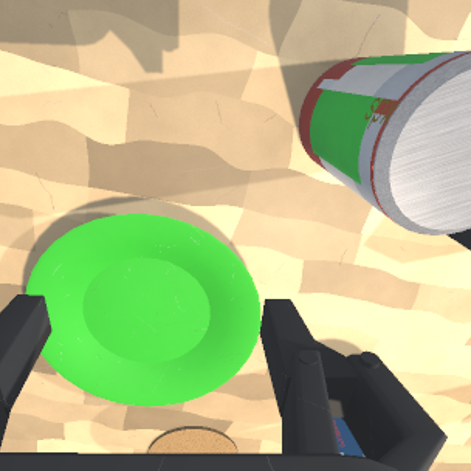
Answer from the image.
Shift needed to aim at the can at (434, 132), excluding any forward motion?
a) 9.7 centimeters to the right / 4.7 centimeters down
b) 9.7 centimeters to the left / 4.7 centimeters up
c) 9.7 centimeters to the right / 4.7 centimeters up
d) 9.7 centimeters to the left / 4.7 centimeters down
c
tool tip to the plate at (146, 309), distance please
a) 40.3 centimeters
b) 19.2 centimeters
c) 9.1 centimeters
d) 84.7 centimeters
b
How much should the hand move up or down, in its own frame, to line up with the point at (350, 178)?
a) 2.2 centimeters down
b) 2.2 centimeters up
b
